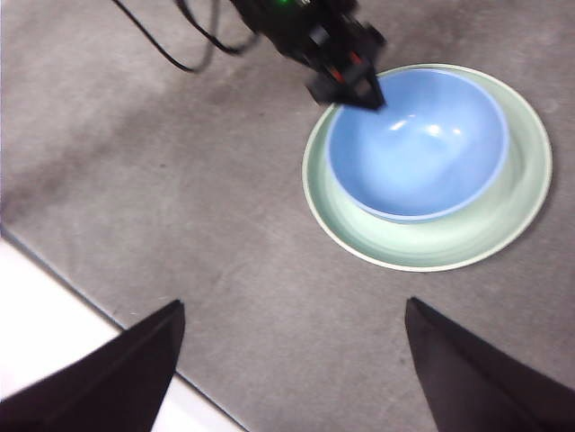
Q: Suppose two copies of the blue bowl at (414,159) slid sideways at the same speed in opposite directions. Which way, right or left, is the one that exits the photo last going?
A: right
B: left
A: B: left
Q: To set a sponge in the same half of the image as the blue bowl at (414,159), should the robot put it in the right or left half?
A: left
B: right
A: B: right
